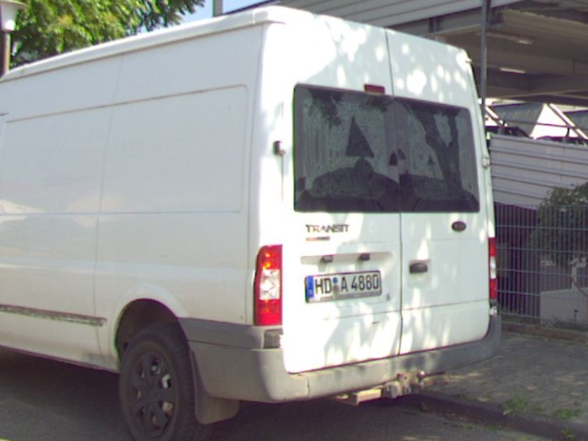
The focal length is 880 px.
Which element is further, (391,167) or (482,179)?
(482,179)

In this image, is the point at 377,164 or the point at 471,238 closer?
the point at 377,164

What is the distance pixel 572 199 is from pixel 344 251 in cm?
449

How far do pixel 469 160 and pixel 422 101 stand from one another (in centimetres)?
57

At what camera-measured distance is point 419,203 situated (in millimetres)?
4871

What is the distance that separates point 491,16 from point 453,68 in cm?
933

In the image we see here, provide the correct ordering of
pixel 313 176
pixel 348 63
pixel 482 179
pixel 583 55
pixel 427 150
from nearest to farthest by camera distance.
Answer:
pixel 313 176
pixel 348 63
pixel 427 150
pixel 482 179
pixel 583 55

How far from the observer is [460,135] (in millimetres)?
5193

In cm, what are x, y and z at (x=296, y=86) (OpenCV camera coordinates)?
(2, -65, 443)

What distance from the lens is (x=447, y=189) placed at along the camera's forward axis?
504 centimetres

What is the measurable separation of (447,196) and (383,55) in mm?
868

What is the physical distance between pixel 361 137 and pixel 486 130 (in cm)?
116

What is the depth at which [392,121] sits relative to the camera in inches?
190

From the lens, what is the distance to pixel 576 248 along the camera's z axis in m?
8.22

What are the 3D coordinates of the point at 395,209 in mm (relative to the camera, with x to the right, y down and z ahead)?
(568, -61, 4823)

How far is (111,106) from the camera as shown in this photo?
542 centimetres

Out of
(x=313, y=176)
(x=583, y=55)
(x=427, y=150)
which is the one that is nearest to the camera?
(x=313, y=176)

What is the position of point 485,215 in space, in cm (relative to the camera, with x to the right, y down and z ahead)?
(118, -2, 531)

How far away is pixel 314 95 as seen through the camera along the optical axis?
14.5ft

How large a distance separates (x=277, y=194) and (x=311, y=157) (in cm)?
28

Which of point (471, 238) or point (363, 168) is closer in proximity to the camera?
point (363, 168)

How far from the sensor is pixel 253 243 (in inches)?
170

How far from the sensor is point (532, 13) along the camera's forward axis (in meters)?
14.3
